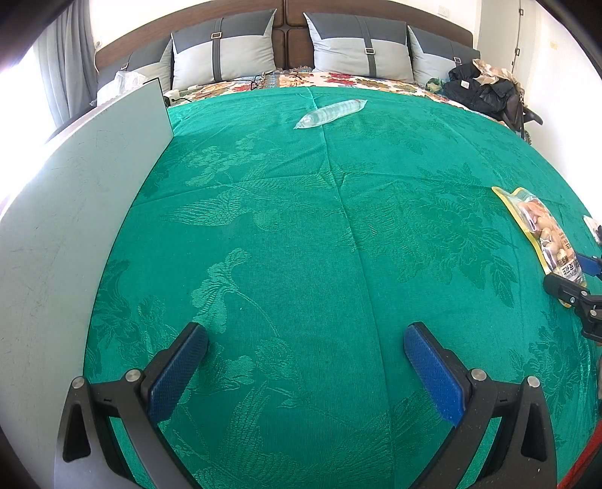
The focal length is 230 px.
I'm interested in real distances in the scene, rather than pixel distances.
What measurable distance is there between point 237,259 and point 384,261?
91 mm

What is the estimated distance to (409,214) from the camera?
0.529 ft

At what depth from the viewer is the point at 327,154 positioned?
0.695 feet

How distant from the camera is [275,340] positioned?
0.362ft

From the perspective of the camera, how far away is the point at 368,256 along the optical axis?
5.47 inches

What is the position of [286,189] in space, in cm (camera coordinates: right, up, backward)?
(-1.3, 5.5, -17.7)

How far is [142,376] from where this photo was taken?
0.061 meters

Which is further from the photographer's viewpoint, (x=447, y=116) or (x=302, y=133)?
(x=447, y=116)

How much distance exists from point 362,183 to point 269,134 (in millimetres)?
135

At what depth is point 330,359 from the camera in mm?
104

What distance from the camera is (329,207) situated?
165mm

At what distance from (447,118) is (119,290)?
558mm

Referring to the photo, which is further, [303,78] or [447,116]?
[303,78]

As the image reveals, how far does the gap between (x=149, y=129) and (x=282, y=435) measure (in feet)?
1.028

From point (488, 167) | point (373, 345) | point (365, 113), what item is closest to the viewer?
point (373, 345)

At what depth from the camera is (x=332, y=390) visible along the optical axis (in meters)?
0.095

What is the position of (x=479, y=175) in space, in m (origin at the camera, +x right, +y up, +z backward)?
(0.213, 0.101, -0.207)

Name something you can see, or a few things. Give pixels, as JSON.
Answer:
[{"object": "white board", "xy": [75, 211]}, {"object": "long clear snack tube", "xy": [331, 113]}]
